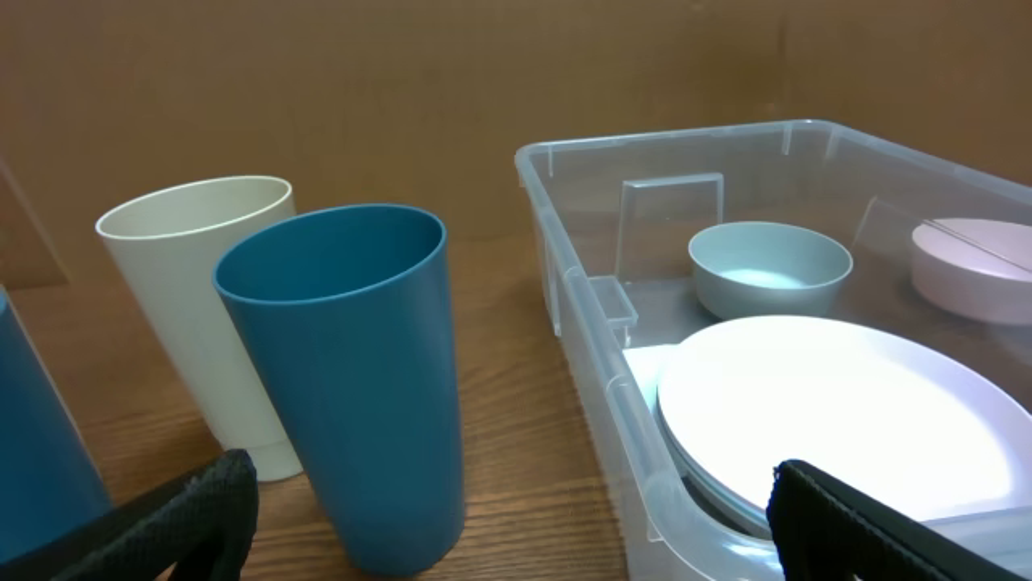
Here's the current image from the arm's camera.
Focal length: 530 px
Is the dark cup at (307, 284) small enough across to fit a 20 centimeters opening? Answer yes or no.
yes
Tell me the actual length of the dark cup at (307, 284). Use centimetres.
17.5
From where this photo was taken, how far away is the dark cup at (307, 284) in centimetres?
24.7
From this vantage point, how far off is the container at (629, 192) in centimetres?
45.9
